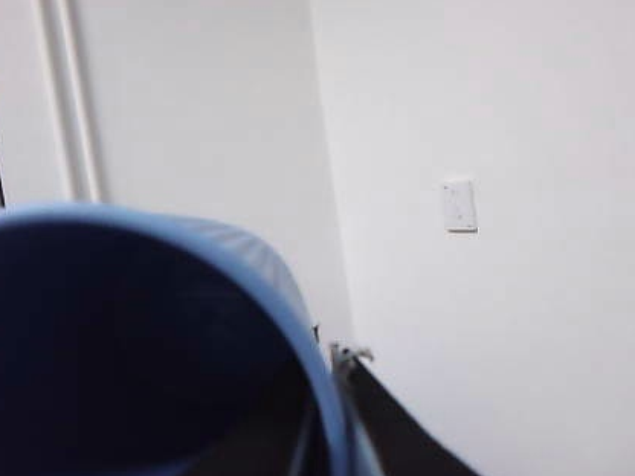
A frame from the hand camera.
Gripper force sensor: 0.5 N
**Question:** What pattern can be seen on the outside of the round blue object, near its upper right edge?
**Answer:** It has pale, slightly blurry stripes or ridges.

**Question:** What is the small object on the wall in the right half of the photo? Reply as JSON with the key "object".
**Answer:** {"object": "white rectangular wall plate"}

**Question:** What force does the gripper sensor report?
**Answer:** 0.5 N

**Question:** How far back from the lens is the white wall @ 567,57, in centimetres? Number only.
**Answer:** 91.8

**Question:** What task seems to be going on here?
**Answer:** The task isn't clear, but it seems to involve handling the hollow blue object right in front of the camera.

